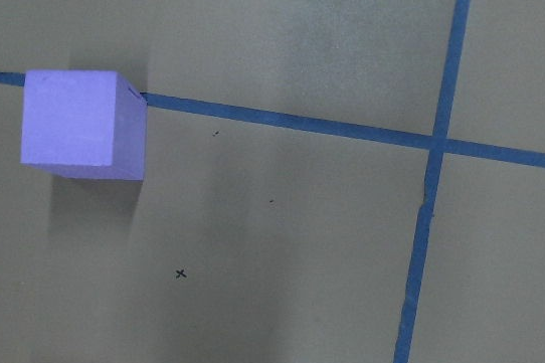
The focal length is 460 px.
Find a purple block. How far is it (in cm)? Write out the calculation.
Pixel: (84, 117)
Opposite edges: (23, 122), (144, 126)
Size in pixels = sqrt((144 - 23)**2 + (126 - 122)**2) = 121 px
Actual size ~ 7.8 cm
Distance = focal length * actual size / size in pixels = 460 * 7.8 / 121 = 29.7 cm
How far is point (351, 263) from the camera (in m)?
0.33
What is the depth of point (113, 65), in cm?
34.7
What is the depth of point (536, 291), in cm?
32.0
